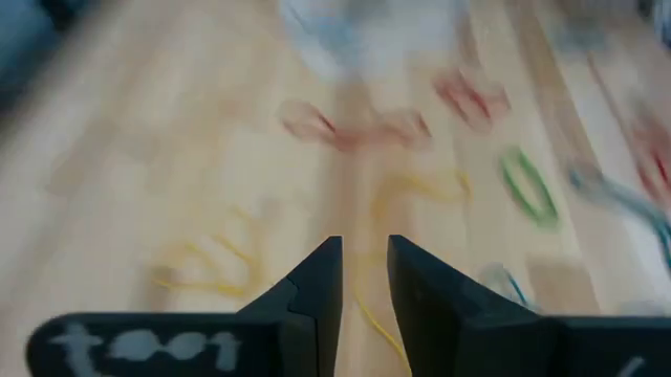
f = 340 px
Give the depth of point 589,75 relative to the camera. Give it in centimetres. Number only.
37.8

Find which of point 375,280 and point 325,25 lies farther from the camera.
point 325,25

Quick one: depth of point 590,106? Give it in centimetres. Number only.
35.3

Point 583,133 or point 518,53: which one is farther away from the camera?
point 518,53

